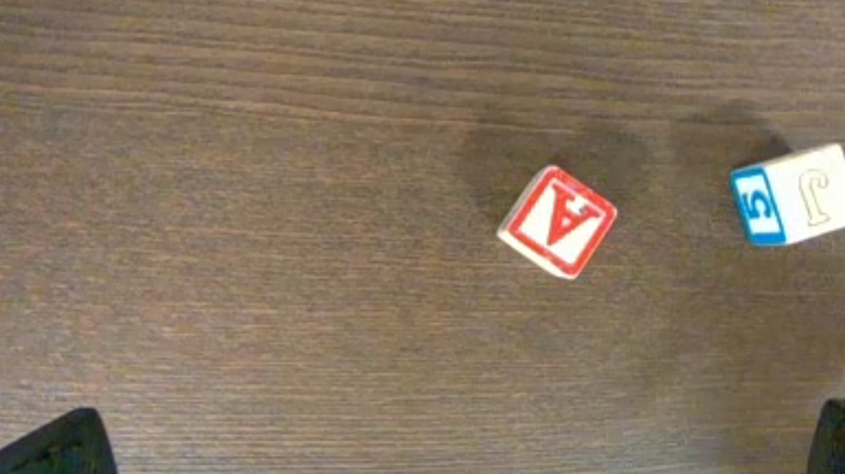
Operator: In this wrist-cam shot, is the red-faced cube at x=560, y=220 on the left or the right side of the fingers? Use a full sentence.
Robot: For alignment with the red-faced cube at x=560, y=220, the direction of travel is right.
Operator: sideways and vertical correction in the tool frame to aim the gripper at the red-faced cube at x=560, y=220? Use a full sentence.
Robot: The in-plane displacement from the gripper axis to the red-faced cube at x=560, y=220 amounts to 3.3 centimeters right and 4.6 centimeters down.
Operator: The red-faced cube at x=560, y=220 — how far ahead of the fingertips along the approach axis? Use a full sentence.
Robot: Along where the gripper points, the separation between its tips and the red-faced cube at x=560, y=220 is 15.0 centimeters.
